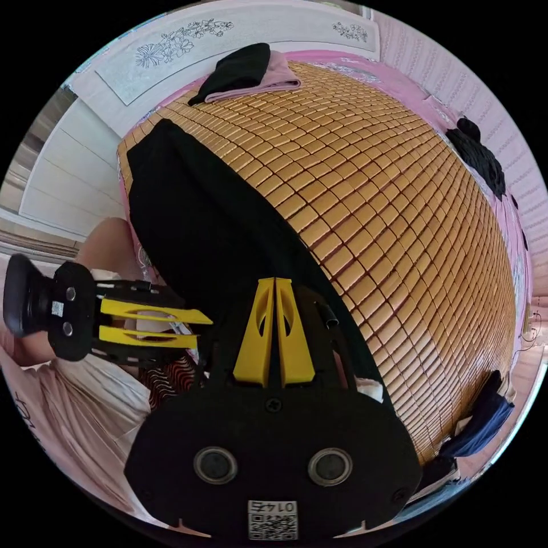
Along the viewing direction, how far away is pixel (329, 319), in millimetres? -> 81 millimetres
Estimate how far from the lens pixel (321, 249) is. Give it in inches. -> 7.1 inches
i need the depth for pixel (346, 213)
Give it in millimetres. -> 181 millimetres
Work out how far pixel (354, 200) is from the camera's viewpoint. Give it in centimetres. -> 18.3 centimetres
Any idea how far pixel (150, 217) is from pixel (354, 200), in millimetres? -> 313 millimetres
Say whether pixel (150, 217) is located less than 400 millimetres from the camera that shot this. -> Yes
